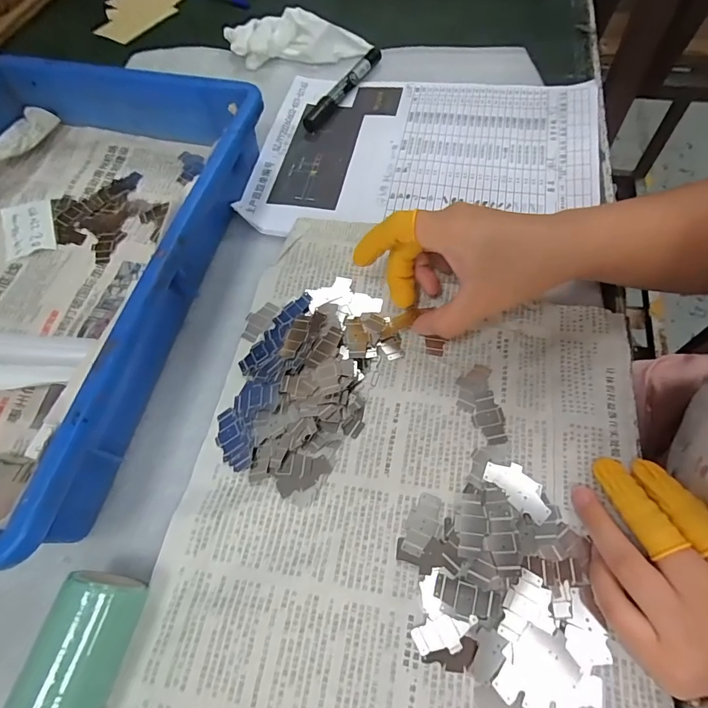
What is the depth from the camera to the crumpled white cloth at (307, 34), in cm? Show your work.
Opposite edges: (230, 50), (367, 42)
Physical span across the line of sight ≈ 15.2 cm
Span in pixels = √((367 − 230)² + (50 − 42)²) = 137 px
Focal length ≈ 420 px
Distance from the camera = focal length × physical span / span in pixels = 420 × 15.2 / 137 = 46.6 cm
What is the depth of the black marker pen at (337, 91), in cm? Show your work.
Opposite edges: (304, 129), (381, 52)
Physical span across the line of sight ≈ 11.1 cm
Span in pixels = √((381 − 304)² + (129 − 52)²) = 109 px
Distance from the camera = focal length × physical span / span in pixels = 420 × 11.1 / 109 = 42.8 cm
